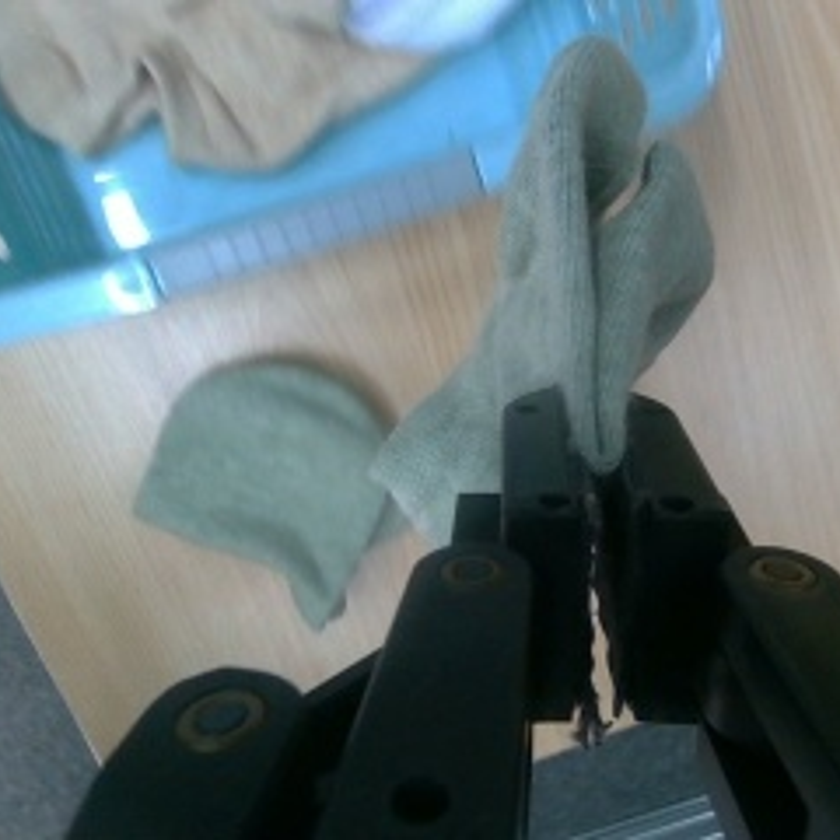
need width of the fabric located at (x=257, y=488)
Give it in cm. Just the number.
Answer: 8.0
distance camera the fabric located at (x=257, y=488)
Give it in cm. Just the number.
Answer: 26.1
